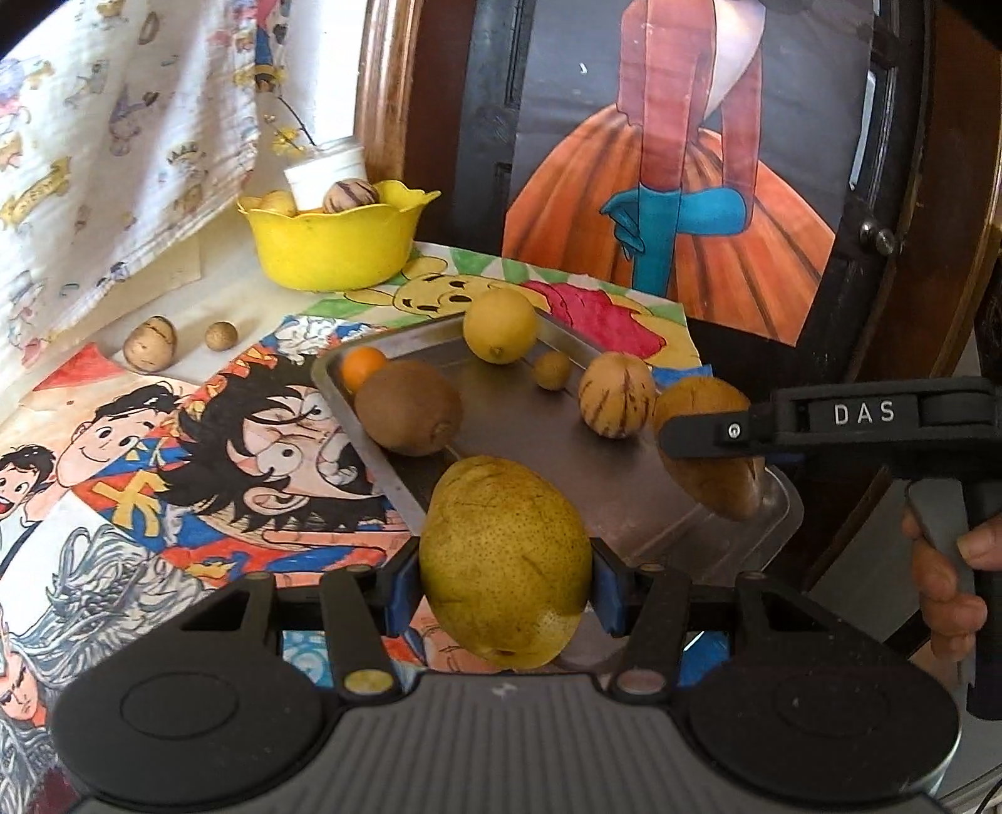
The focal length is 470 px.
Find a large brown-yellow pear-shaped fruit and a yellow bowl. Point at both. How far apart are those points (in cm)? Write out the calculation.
Large brown-yellow pear-shaped fruit: pixel (506, 549), depth ≈ 11.3 cm
Yellow bowl: pixel (349, 250), depth ≈ 40.0 cm
Gap across the image ≈ 25.2 cm
Depth gap = 40.0 - 11.3 = 28.7 cm
Straight-line distance = √(gap across the image² + depth gap²) = √(25.2² + 28.7²) = 38.2 cm
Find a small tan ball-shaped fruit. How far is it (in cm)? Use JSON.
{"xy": [151, 345], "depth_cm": 28.3}
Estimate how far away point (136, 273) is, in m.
0.316
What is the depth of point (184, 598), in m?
0.161
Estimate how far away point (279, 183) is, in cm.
46.7
